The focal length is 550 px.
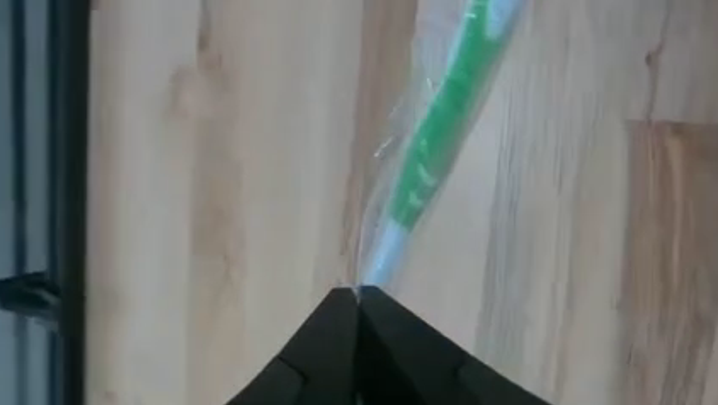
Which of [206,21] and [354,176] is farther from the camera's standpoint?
[206,21]

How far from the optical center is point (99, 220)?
14.21 inches

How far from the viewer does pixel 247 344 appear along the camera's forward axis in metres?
0.314

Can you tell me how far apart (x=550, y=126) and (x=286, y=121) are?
0.130 metres

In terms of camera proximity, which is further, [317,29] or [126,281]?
[126,281]

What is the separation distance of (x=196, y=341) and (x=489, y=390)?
0.296m

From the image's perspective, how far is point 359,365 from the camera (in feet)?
0.289

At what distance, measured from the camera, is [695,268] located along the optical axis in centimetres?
22.0

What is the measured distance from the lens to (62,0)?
33.7 cm

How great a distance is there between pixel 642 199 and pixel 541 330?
0.068 metres

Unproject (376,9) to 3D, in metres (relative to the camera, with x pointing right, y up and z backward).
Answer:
(0.008, 0.092, -0.266)

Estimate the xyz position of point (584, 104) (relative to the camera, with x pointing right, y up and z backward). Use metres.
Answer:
(0.090, 0.039, -0.232)

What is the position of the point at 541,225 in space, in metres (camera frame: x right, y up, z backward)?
(0.077, -0.010, -0.242)

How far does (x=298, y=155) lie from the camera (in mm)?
290

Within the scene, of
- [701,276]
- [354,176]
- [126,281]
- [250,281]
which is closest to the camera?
[701,276]

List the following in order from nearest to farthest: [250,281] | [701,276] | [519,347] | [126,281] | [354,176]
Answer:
[701,276]
[519,347]
[354,176]
[250,281]
[126,281]

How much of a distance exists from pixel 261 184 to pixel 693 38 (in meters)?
0.204

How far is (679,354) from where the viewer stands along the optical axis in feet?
0.735

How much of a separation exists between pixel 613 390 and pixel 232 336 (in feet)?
0.650

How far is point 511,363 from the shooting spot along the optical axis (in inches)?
9.89

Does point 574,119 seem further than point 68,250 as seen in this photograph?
No

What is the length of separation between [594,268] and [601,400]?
0.056m

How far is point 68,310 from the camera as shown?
36.4 centimetres
